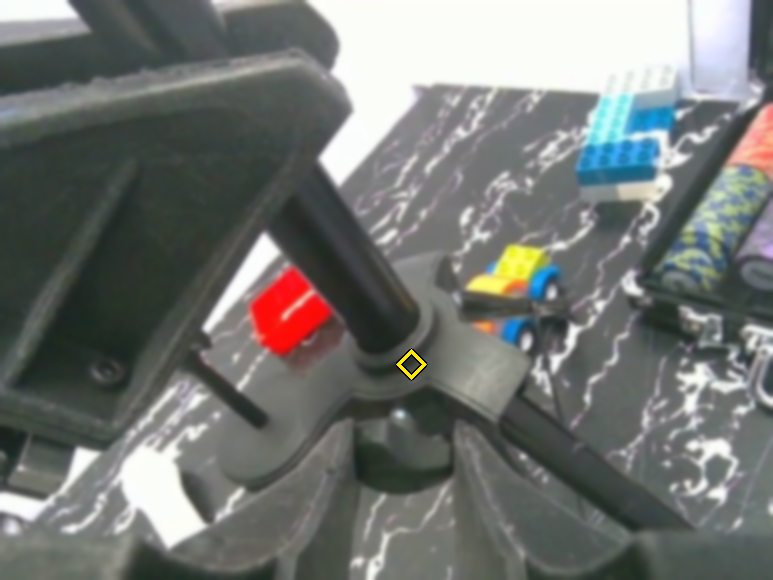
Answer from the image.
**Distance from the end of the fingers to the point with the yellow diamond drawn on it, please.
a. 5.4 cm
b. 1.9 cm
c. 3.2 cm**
b

